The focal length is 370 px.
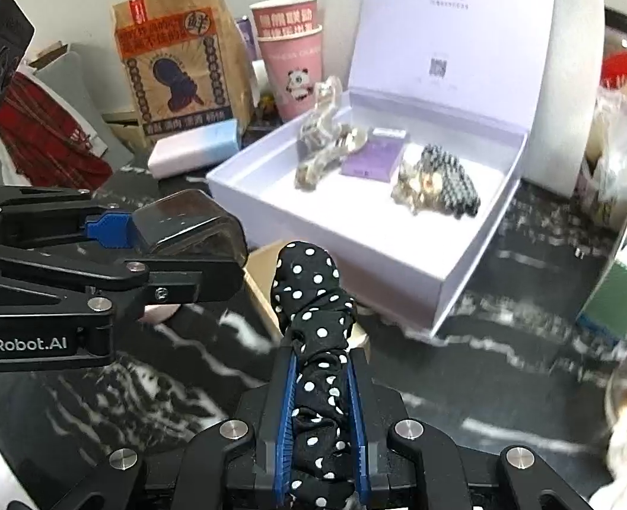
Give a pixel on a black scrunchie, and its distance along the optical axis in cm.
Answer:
(315, 325), 11.5 cm

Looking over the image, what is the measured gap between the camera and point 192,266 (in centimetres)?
13.6

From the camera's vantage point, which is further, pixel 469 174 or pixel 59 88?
pixel 59 88

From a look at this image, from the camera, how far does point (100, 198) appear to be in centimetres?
44.4

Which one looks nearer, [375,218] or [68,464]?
[68,464]

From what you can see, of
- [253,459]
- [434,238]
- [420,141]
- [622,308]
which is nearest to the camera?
[253,459]

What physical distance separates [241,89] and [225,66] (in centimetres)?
5.6

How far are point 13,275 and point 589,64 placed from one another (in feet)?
1.397

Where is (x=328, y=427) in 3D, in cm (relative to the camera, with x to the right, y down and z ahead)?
(0.4, 4.9, 9.7)

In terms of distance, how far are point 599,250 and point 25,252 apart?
0.401m

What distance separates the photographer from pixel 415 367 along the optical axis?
0.739ft

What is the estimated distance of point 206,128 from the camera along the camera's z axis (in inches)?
17.99

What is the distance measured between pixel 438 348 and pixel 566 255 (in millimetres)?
159

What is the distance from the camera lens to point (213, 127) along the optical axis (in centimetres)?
45.4

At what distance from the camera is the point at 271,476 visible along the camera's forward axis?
0.066 m

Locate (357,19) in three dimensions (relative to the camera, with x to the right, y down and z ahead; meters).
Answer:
(0.053, -0.296, 0.389)

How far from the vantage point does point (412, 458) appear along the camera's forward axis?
0.231 ft

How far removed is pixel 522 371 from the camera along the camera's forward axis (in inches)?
8.18
